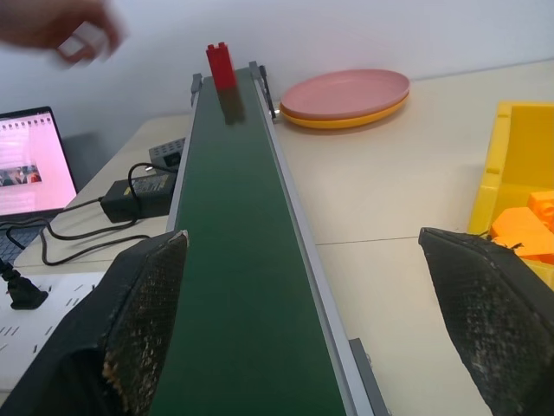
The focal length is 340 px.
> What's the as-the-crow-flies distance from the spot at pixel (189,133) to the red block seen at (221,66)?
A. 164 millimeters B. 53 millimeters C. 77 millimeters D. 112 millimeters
A. 164 millimeters
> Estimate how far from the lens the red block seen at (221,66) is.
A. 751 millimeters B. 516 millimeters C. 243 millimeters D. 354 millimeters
B. 516 millimeters
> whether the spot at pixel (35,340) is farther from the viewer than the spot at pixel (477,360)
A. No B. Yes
B. Yes
